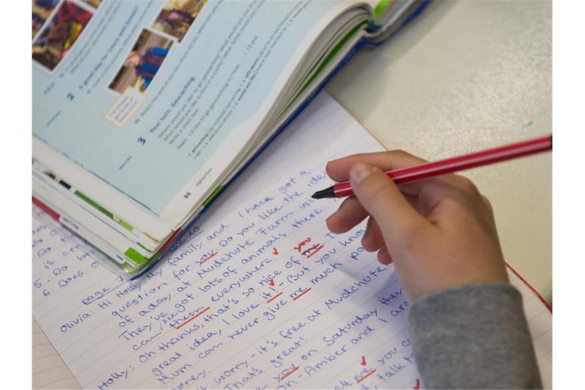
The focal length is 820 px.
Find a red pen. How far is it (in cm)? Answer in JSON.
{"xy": [450, 164], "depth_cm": 47.1}
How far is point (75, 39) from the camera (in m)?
0.675
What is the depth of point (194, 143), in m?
0.611
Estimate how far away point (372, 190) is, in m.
0.483
